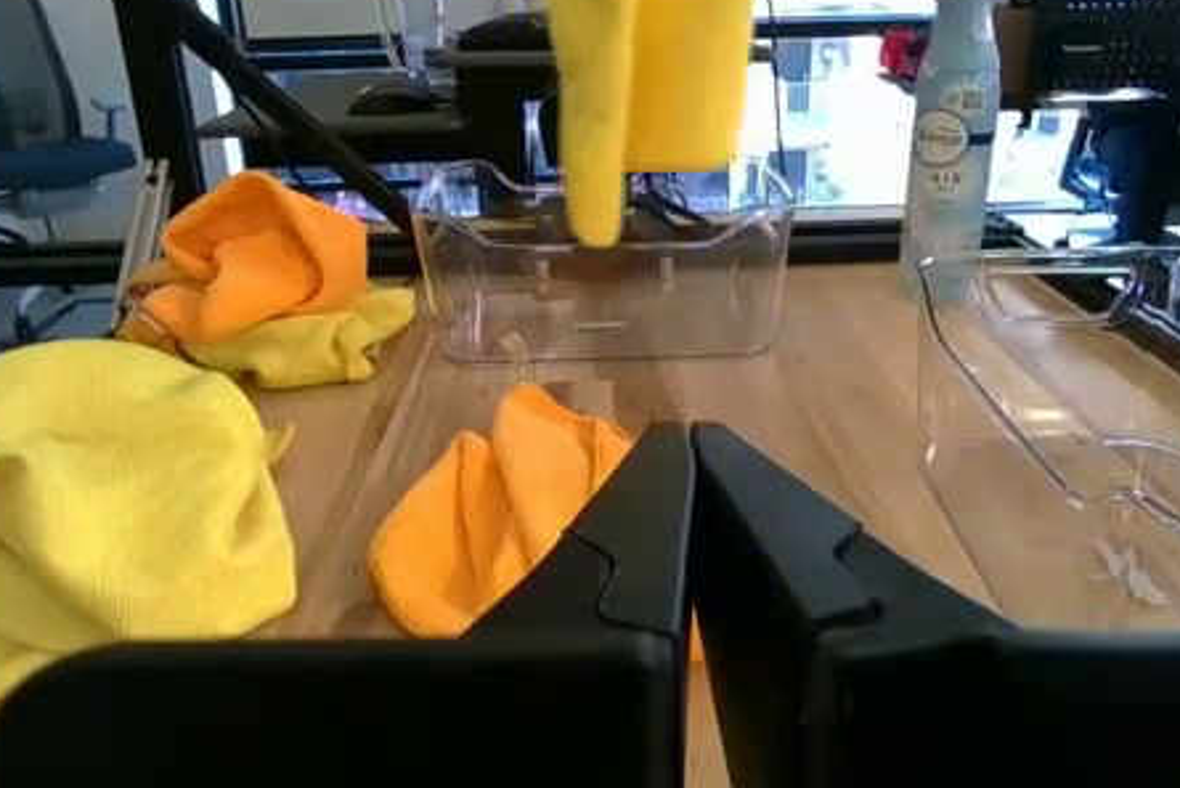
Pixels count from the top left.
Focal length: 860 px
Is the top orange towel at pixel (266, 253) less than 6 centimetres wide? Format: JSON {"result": false}
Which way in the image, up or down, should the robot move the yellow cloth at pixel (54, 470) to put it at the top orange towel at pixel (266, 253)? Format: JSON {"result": "up"}
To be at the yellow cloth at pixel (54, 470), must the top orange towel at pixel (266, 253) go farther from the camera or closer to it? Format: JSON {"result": "closer"}
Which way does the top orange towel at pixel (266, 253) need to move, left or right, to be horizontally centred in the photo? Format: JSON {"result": "right"}
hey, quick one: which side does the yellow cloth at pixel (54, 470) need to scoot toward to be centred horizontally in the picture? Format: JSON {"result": "right"}
